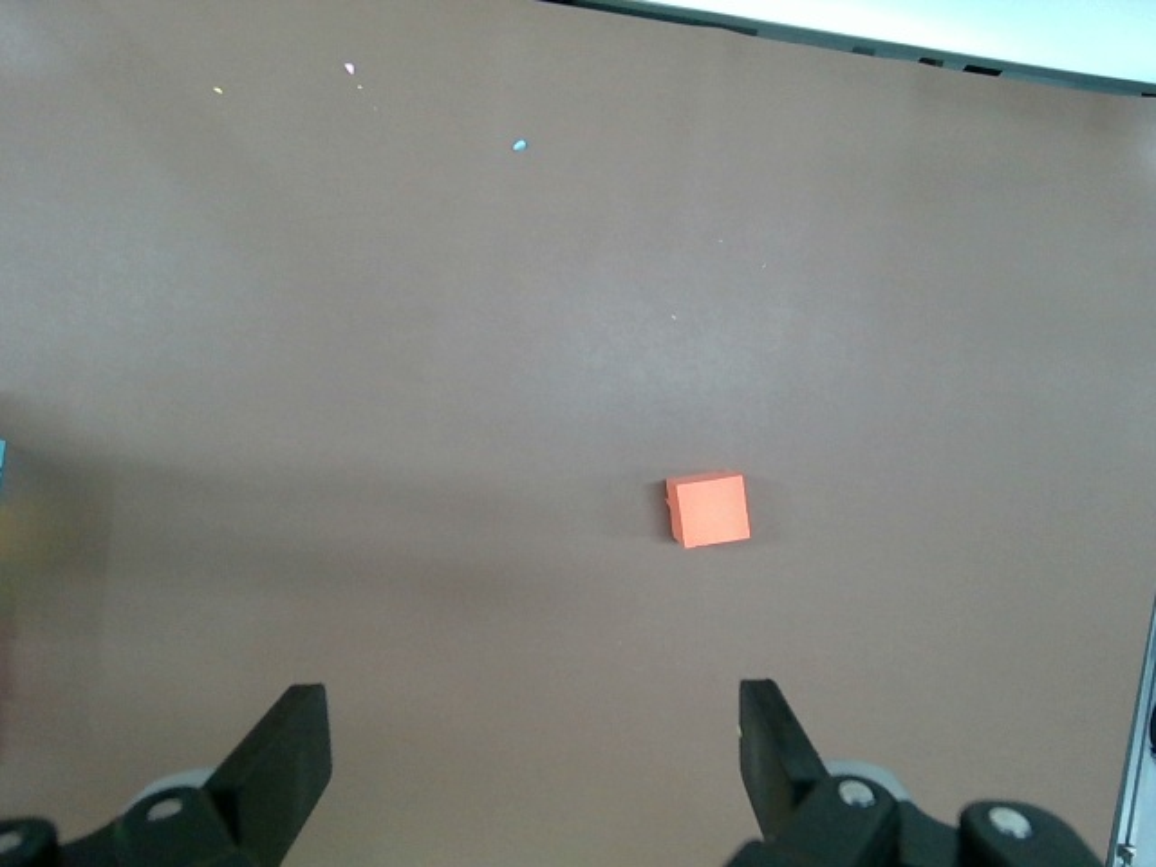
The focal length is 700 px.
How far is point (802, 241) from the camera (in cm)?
68.8
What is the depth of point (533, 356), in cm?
68.5
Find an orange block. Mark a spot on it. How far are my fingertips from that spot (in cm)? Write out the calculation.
Where the fingertips would meet: pixel (536, 690), depth: about 16.4 cm
Orange block: pixel (708, 501), depth: about 63.6 cm
Forward = object depth - fingertip depth = 63.6 - 16.4 = 47.2 cm
Right of the fingertips: about 12.6 cm
Down from the fingertips: about -0.1 cm
Total distance = sqrt(forward^2 + right^2 + down^2) = sqrt(47.2^2 + 12.6^2 + (-0.1)^2) = 48.9 cm
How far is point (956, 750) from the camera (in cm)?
71.6
